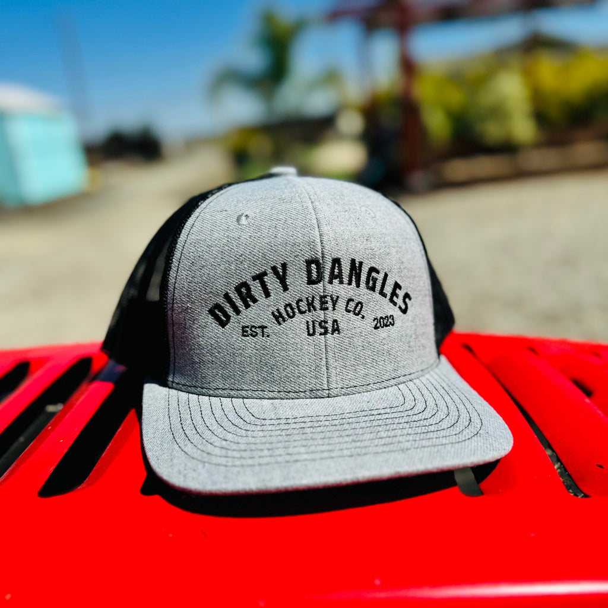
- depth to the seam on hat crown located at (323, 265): 43.4 centimetres
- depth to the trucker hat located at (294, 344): 43.4 centimetres
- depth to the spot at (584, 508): 37.9 centimetres
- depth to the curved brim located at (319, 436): 40.0 centimetres
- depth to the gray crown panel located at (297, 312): 43.3 centimetres
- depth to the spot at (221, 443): 40.0 centimetres
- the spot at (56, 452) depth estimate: 42.8 centimetres
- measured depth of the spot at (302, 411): 42.2 centimetres
